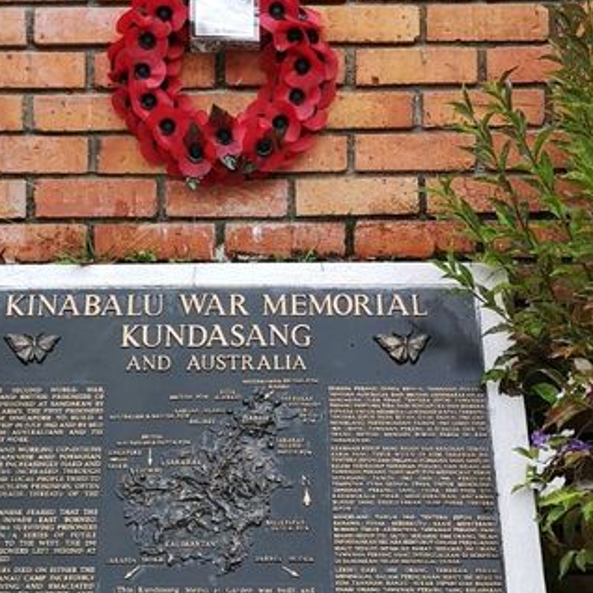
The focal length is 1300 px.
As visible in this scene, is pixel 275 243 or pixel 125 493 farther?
pixel 275 243

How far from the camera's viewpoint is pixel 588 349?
2818 mm

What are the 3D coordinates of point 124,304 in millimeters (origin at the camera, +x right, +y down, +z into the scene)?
(-418, 20, 3143)

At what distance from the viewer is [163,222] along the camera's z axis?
11.1ft

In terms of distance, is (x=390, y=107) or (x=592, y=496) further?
(x=390, y=107)

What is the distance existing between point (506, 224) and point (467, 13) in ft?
2.32

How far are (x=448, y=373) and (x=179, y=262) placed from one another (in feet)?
2.54

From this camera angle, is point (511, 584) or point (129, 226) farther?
point (129, 226)

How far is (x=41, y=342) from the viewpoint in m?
3.06

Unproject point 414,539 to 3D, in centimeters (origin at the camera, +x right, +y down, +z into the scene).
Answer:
(25, 52, 283)

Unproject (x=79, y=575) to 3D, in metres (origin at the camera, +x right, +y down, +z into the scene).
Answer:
(-0.46, 0.59, 2.76)

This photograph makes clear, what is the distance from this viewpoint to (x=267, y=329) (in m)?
3.12

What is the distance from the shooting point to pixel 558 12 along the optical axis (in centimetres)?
303

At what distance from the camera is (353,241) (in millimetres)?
3407

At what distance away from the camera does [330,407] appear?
3.00 m

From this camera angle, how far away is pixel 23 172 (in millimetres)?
3377

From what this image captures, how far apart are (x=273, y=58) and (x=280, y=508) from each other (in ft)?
3.99

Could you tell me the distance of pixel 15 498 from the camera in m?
2.84

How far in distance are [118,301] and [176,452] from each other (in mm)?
440

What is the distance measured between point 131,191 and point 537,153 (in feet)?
3.47

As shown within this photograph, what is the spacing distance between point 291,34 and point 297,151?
0.30 metres
